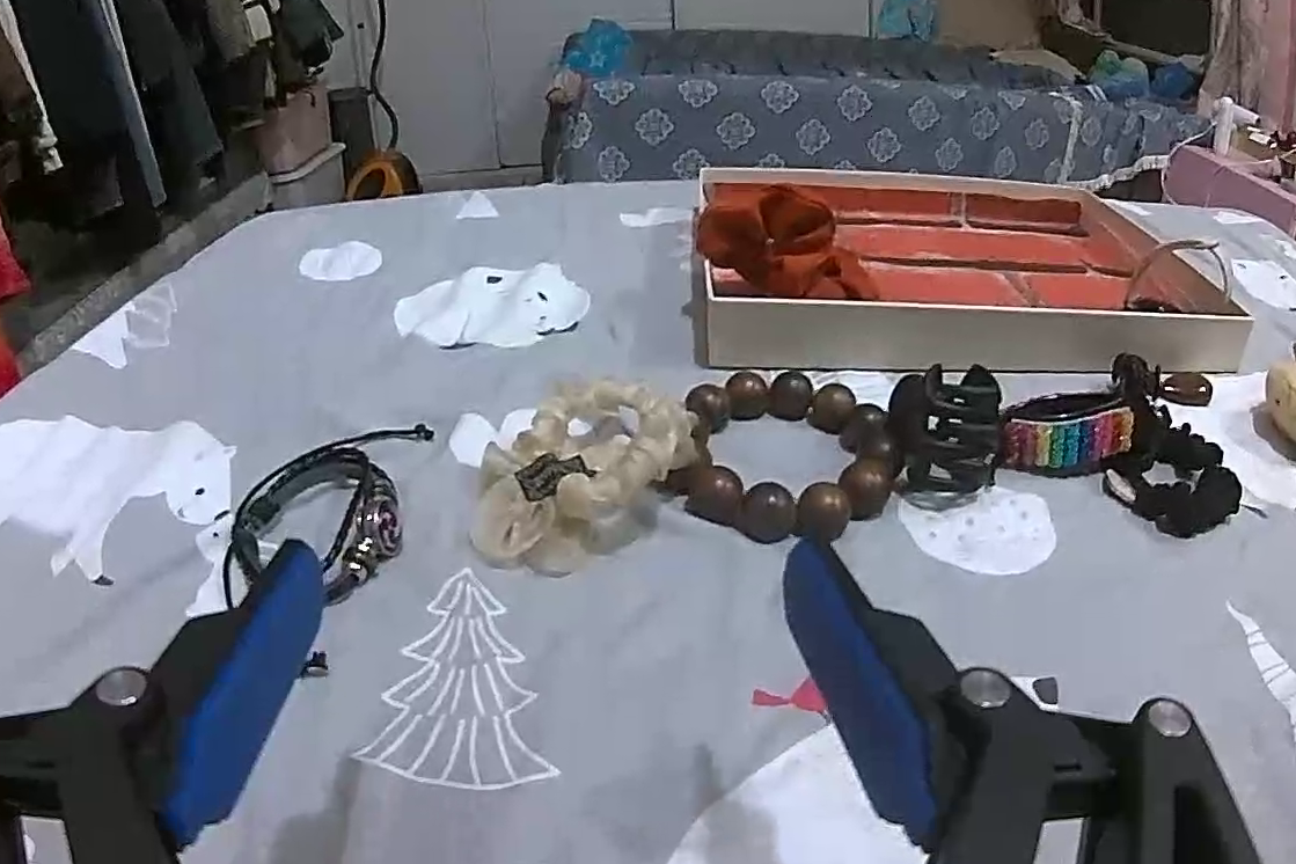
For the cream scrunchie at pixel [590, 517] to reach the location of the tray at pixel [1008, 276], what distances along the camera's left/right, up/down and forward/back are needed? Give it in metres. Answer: right 0.281 meters, up 0.103 meters and forward 0.155 meters
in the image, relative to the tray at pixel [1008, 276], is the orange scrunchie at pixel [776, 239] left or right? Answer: left
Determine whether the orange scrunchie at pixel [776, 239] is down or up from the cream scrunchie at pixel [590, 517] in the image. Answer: up
